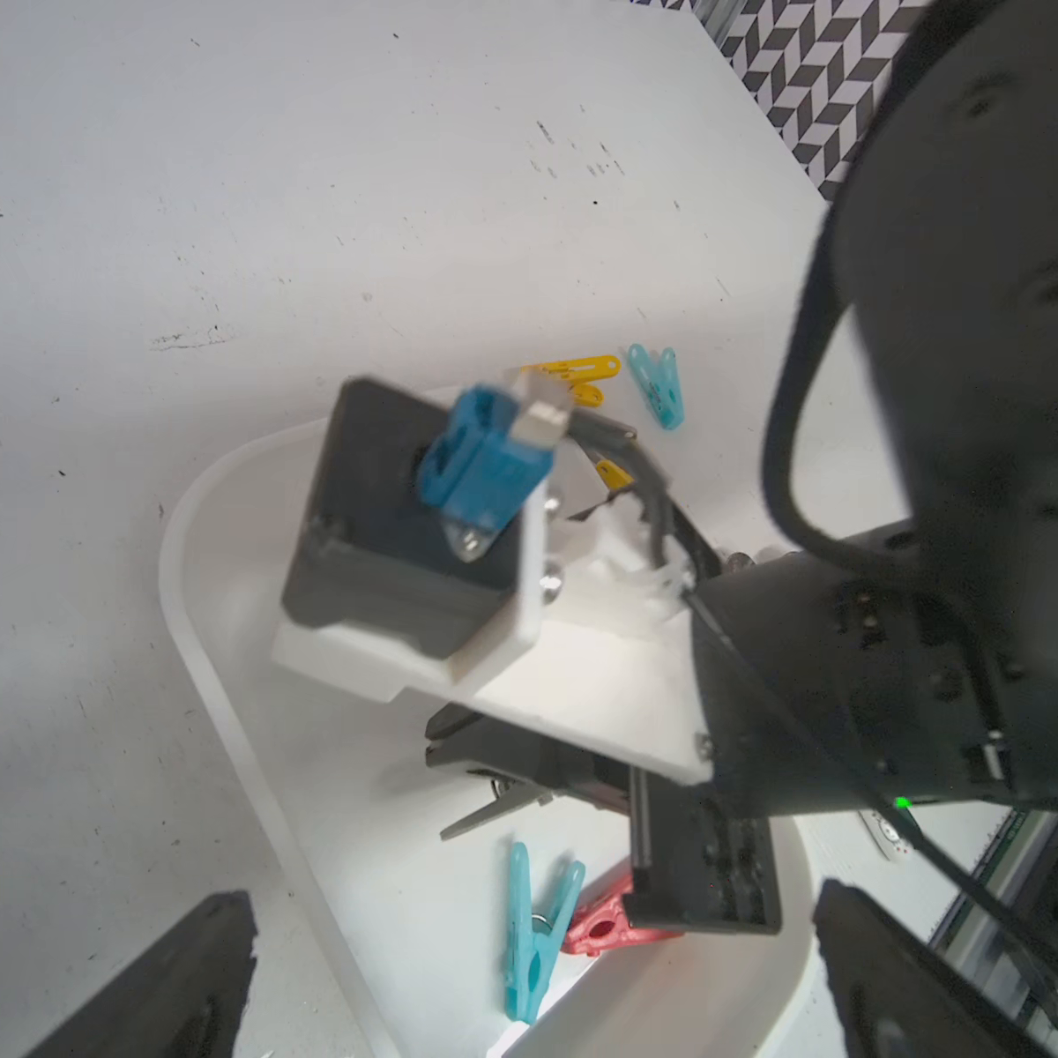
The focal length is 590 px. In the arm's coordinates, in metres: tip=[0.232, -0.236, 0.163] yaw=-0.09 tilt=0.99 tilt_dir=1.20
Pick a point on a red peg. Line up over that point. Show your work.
Red peg: at (598, 931)
Going straight down, the gripper lands at: (341, 886)
Error right in the picture ≈ 0.108 m
Error up in the picture ≈ -0.016 m
Picture right, in the arm's axes = (cos(yaw), sin(yaw)) = (cos(-0.09), sin(-0.09)) = (0.996, -0.090)
Picture up, in the arm's axes = (-sin(yaw), cos(yaw)) = (0.090, 0.996)
Move = error right × picture right + error up × picture up = 0.108 × (0.996, -0.090) + (-0.016) × (0.090, 0.996) = (0.106, -0.026) m
Target = tip + move = (0.232, -0.236) + (0.106, -0.026) = (0.338, -0.262) m
Length of the move = √(0.106² + (-0.026)²) = 0.109 m
Lined up before moving (within 0.02 m)? 0.109 ≥ 0.02, so no
